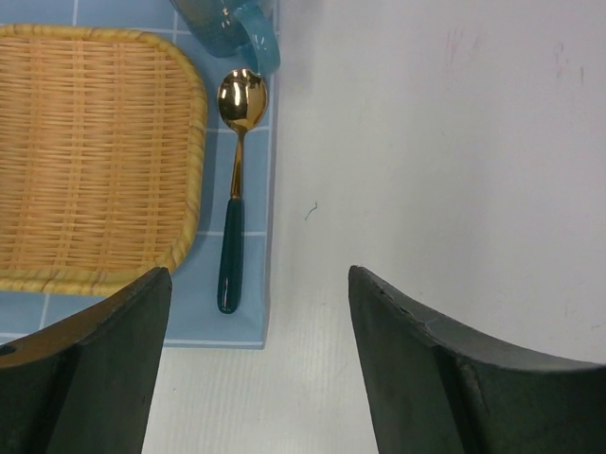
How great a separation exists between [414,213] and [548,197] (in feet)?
0.362

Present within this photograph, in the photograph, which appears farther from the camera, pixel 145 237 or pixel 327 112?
pixel 327 112

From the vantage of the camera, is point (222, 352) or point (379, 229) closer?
point (222, 352)

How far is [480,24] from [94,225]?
13.91 inches

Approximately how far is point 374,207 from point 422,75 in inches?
4.67

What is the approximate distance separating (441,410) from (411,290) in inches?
10.06

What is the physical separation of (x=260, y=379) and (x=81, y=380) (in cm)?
24.6

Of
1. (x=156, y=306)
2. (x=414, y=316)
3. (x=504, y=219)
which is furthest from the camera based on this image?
(x=504, y=219)

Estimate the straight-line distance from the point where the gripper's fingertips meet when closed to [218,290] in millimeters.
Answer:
160

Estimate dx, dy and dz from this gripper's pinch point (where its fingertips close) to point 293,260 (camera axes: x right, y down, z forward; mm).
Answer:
(8, 9, 167)

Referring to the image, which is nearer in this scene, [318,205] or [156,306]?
[156,306]

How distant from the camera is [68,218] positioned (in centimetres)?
28.9

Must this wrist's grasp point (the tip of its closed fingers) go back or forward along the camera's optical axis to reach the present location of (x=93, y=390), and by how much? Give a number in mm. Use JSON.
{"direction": "back", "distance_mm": 71}

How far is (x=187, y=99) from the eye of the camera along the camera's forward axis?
30.0cm

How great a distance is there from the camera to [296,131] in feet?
1.077

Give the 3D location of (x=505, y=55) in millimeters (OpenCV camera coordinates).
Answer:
(167, -143, 357)

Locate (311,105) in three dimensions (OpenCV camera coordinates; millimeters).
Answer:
(6, -98, 332)

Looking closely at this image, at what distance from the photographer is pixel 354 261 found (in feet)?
1.054

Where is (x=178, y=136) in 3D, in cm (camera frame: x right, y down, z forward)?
(-9.3, -6.7, 29.7)

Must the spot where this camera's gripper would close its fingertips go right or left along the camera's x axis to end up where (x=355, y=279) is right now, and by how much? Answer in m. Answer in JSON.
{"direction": "right", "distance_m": 0.034}

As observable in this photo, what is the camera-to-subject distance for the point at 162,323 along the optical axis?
133 millimetres

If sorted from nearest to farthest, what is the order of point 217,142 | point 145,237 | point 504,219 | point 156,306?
point 156,306 < point 145,237 < point 217,142 < point 504,219

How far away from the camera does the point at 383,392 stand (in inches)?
4.30

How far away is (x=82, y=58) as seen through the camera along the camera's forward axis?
296mm

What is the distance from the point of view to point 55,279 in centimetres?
27.2

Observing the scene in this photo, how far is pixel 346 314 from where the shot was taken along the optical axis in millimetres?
316

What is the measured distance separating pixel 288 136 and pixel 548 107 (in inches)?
8.51
